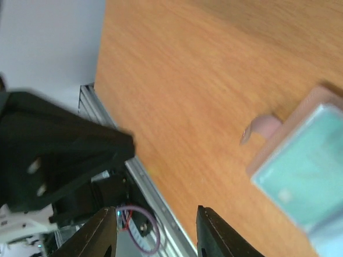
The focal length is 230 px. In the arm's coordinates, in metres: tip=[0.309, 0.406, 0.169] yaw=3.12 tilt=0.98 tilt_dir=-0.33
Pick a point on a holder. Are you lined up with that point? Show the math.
Holder: pixel (314, 157)
Going straight down, the gripper lands at: (309, 160)
Offset right in the image ≈ 0.003 m
Offset up in the image ≈ 0.002 m
Image right, in the arm's axes = (cos(yaw), sin(yaw)) = (cos(3.12), sin(3.12)) = (-1.000, 0.022)
Image up, in the arm's axes = (-sin(yaw), cos(yaw)) = (-0.022, -1.000)
Move = offset right * image right + offset up * image up = 0.003 * (-1.000, 0.022) + 0.002 * (-0.022, -1.000) = (-0.003, -0.002) m
Target = tip + move = (0.309, 0.406) + (-0.003, -0.002) = (0.306, 0.404) m
Length of the move = sqrt((-0.003)^2 + (-0.002)^2) = 0.004 m
Lined up (within 0.02 m)? 0.004 < 0.02, so yes
